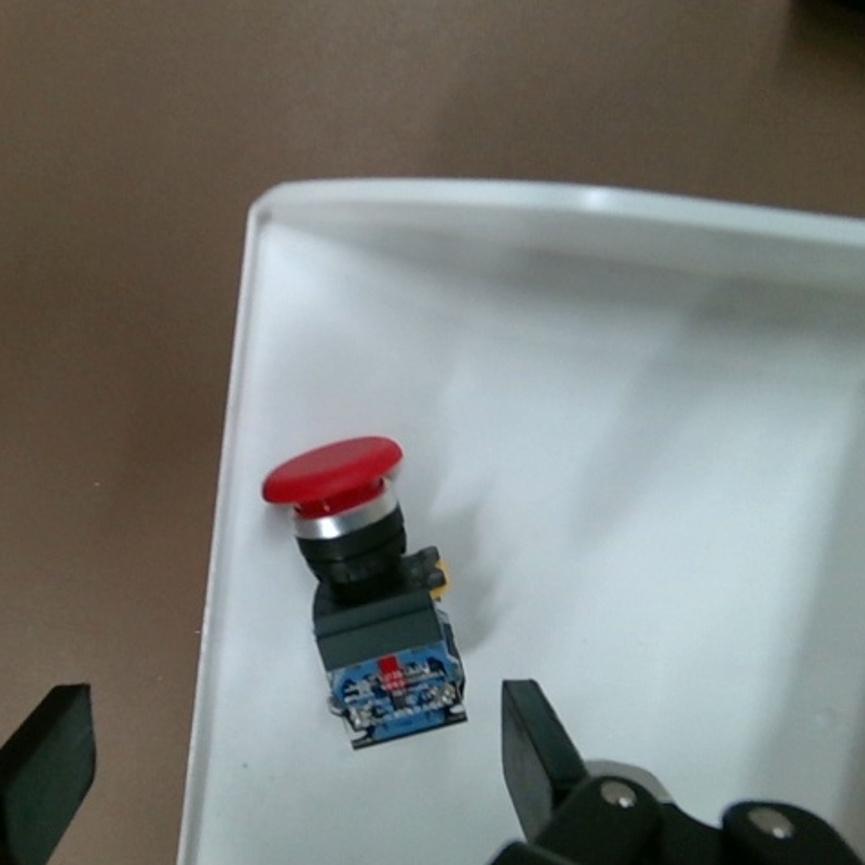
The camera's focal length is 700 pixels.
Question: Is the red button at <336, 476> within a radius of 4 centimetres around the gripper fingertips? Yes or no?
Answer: No

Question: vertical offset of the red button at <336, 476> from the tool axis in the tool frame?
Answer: Up by 4.4 centimetres

